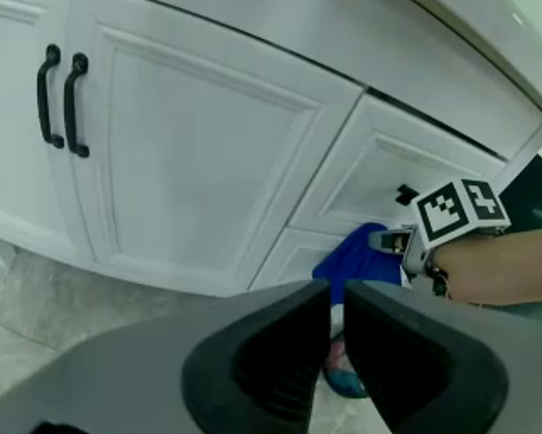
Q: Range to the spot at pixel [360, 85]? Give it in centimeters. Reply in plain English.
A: I'd say 20.4 cm.
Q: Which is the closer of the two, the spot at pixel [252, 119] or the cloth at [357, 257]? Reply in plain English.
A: The spot at pixel [252, 119].
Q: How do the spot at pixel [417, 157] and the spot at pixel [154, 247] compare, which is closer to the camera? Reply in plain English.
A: Pretty sure it's the spot at pixel [417, 157].
